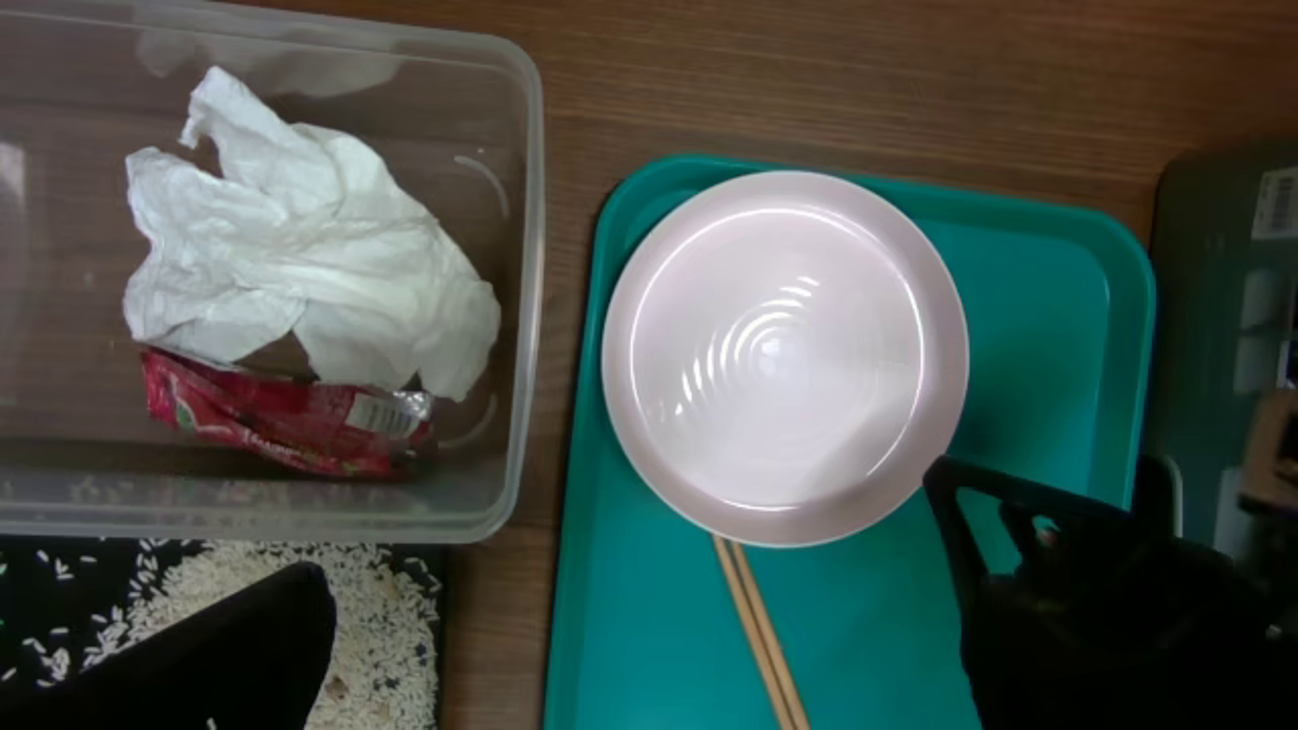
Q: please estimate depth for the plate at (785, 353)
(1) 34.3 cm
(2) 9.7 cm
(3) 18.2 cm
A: (1) 34.3 cm
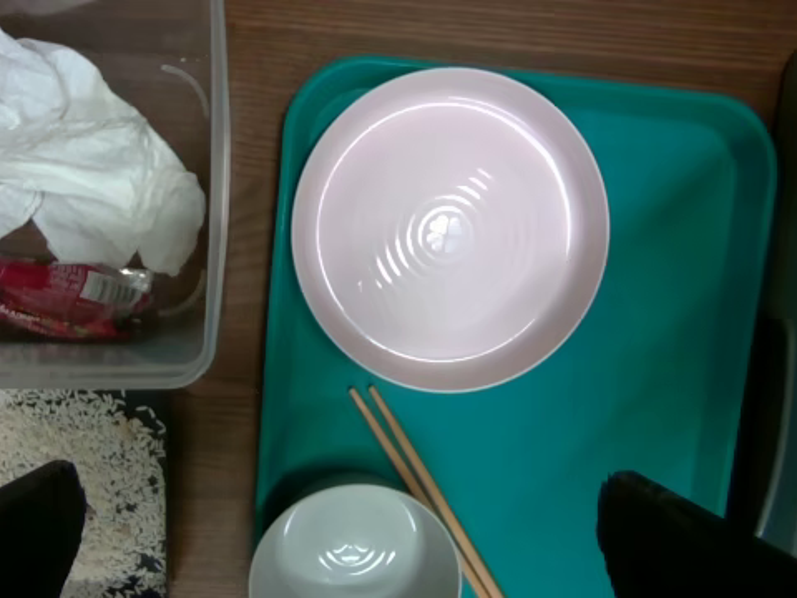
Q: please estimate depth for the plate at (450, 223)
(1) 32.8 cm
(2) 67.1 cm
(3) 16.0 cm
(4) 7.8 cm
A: (1) 32.8 cm
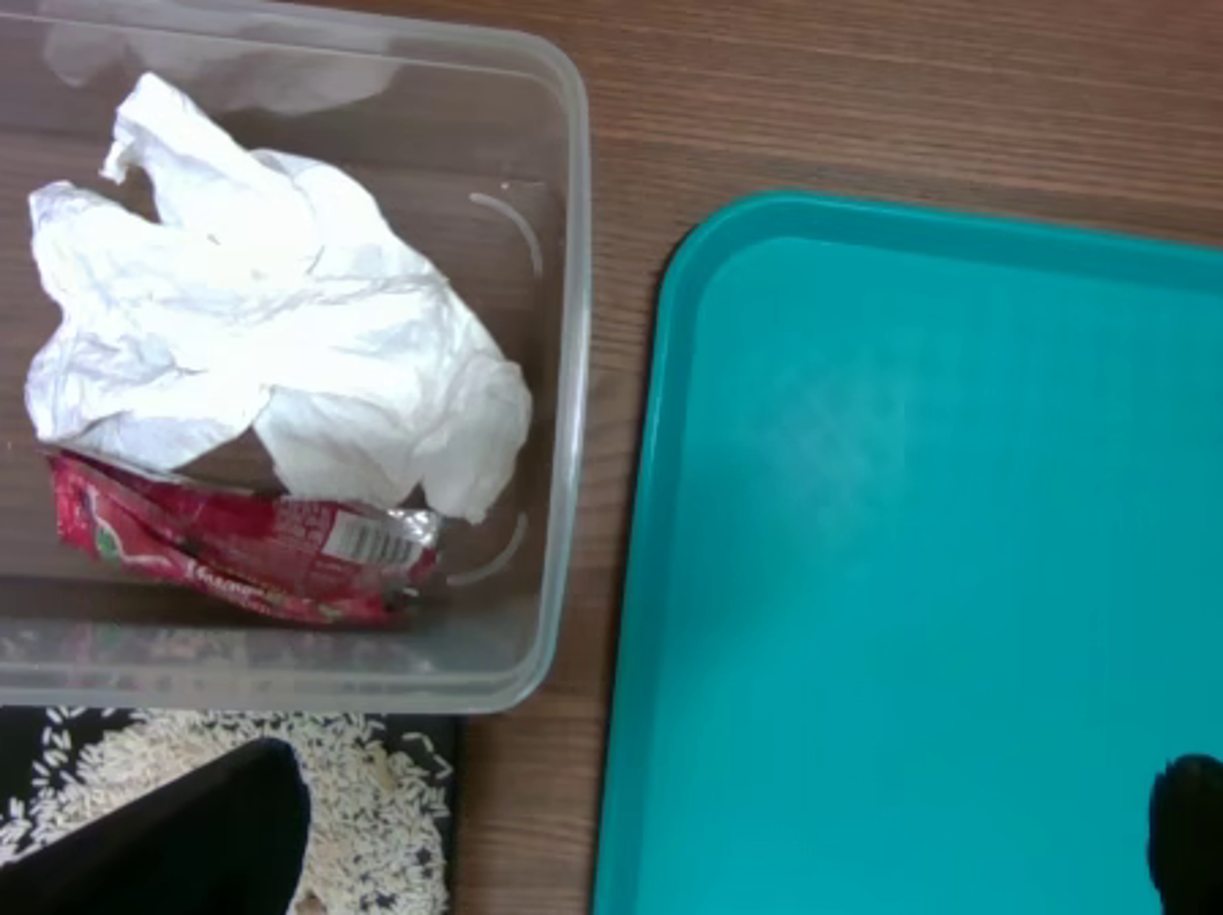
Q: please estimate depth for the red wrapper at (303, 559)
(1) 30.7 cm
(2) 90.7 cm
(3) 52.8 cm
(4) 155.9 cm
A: (1) 30.7 cm
